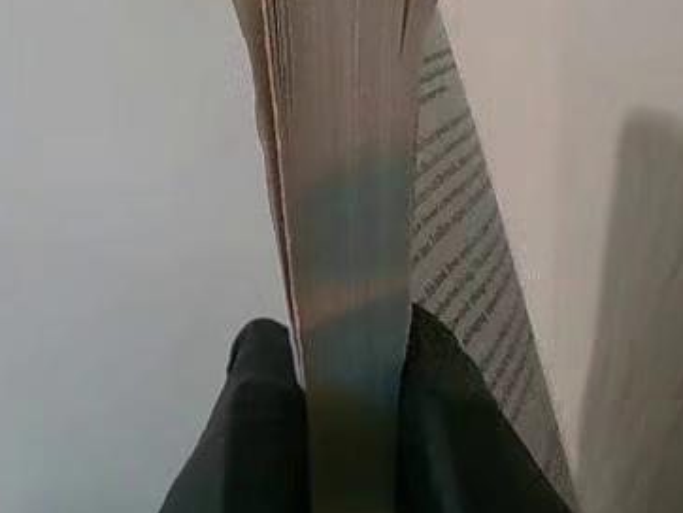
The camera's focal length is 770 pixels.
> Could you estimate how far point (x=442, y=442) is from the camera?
0.07 metres
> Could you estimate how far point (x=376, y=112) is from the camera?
0.08 metres
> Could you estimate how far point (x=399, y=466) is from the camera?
0.08 metres
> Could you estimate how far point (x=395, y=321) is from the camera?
0.08 metres
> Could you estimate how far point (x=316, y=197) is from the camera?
0.08 metres
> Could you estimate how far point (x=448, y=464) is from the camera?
0.07 metres
